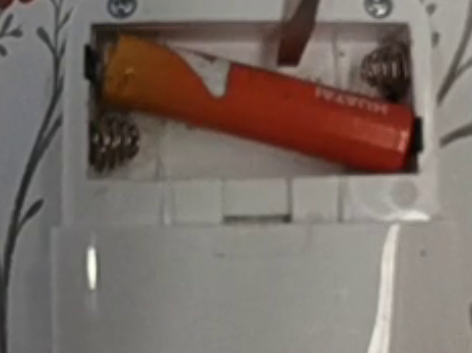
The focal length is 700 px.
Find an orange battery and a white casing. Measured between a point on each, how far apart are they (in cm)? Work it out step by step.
Orange battery: pixel (148, 76), depth ≈ 9.2 cm
White casing: pixel (260, 307), depth ≈ 8.6 cm
Offset across the image ≈ 3.3 cm
Depth offset = 9.2 − 8.6 = 0.6 cm
Straight-line distance = √(offset across the image² + depth offset²) = √(3.3² + 0.6²) = 3.4 cm
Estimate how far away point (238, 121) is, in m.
0.09
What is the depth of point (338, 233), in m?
0.09
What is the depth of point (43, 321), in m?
0.11
